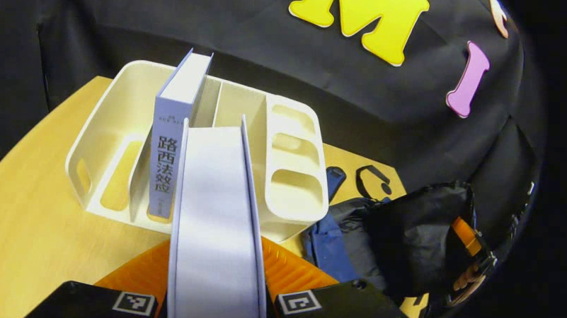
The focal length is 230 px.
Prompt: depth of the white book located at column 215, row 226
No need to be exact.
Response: 10 cm

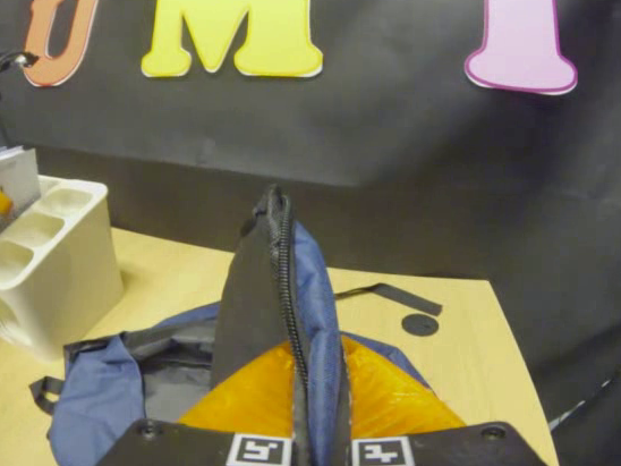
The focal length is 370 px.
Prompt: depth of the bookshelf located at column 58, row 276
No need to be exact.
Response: 37 cm

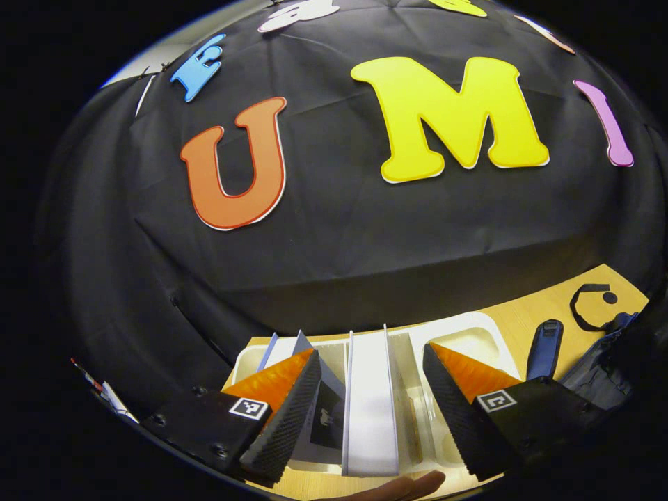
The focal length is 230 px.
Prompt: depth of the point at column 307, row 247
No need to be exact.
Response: 41 cm

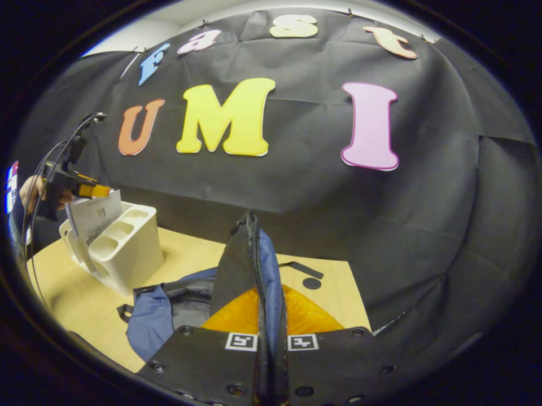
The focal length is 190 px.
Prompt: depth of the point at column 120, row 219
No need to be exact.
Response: 39 cm

